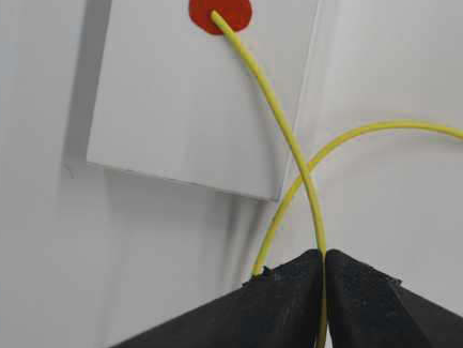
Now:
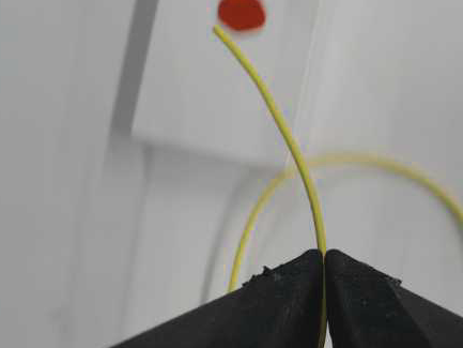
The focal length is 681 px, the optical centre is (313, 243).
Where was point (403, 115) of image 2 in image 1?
[438, 108]
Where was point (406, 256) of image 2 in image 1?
[440, 286]
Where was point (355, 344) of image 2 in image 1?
on the gripper
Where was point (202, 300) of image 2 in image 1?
out of view
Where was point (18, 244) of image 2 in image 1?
out of view
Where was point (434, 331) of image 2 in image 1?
on the gripper
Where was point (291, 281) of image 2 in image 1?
on the gripper
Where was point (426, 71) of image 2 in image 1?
out of view
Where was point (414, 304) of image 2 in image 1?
on the gripper
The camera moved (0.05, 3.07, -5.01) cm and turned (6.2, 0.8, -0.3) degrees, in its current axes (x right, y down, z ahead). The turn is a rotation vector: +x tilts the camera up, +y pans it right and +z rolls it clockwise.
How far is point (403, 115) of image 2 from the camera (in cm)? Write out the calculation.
Match in image 1: (438, 108)
Lens distortion: small
Corrected for the turn = (438, 108) rotated by (-6.2, -0.8, 0.3) degrees = (427, 184)
Disparity in y = 184 − 115 = 69 px
Pixels from centre = 184 − 243 = -59 px
Depth = (focal length × move down − pixels from centre × move ahead) / disparity = (681 × 3.07 − (-59) × (-5.01)) / 69 = (2090.67 − 295.59) / 69 = 1795.08 / 69 = 26.0 cm
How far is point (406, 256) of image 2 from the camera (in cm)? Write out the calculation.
Match in image 1: (440, 286)
Lens distortion: small
Corrected for the turn = (440, 286) rotated by (-6.2, -0.8, 0.3) degrees = (431, 361)
Disparity in y = 361 − 256 = 105 px
Pixels from centre = 361 − 243 = 118 px
Depth = (focal length × move down − pixels from centre × move ahead) / disparity = (681 × 3.07 − 118 × (-5.01)) / 105 = (2090.67 − (-591.18)) / 105 = 2681.85 / 105 = 25.5 cm
